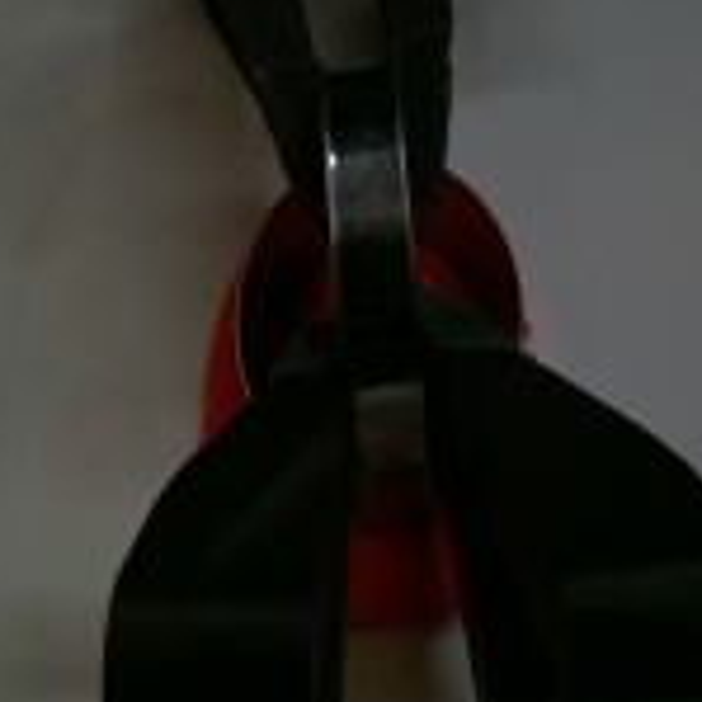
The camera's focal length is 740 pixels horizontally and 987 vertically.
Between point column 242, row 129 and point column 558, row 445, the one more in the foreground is point column 558, row 445.
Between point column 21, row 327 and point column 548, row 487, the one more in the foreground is point column 548, row 487.
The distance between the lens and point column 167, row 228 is 186 millimeters.
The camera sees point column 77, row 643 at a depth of 162 millimeters.
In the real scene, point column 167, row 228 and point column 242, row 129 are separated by 28 millimeters, point to point.
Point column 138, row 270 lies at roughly 184 millimeters from the camera.
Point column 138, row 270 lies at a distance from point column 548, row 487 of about 125 millimeters.
